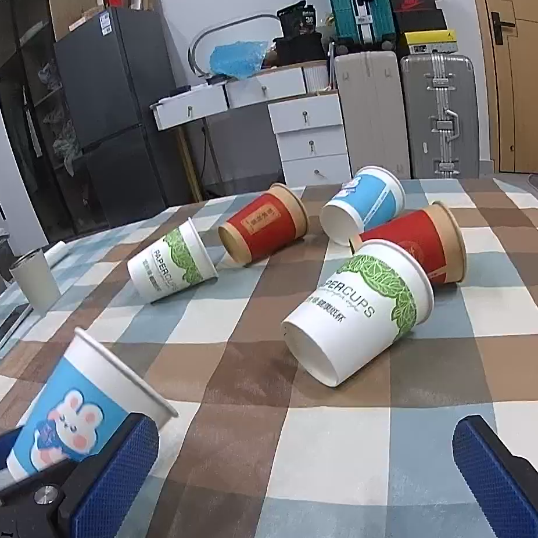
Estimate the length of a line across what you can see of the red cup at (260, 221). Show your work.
Actual span ≈ 6.8 cm
Edge pixels: (249, 204), (279, 249)
Span in the image = sqrt((279 - 249)^2 + (249 - 204)^2) = 54 px
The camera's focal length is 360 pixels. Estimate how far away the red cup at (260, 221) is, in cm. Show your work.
Distance from the camera = focal length * actual span / span in the image = 360 * 6.8 / 54 = 45.3 cm
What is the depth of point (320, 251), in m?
0.44
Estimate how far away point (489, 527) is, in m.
0.15
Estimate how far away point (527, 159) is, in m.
2.42
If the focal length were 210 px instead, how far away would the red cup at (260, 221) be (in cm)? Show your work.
Distance from the camera = focal length * actual span / span in the image = 210 * 6.8 / 54 = 26.4 cm
